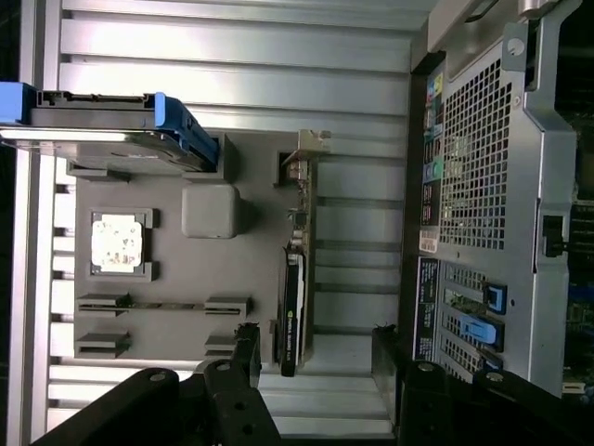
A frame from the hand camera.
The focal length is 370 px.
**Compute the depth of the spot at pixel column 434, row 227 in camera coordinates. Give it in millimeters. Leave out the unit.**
292

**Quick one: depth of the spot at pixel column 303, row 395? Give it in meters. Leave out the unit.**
0.342

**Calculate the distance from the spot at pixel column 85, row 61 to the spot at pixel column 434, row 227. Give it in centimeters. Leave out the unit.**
34.4

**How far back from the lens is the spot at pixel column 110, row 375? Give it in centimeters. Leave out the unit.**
33.9

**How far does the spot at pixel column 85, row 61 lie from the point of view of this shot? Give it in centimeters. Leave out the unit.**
33.4

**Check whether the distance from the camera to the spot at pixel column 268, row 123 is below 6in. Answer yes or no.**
no

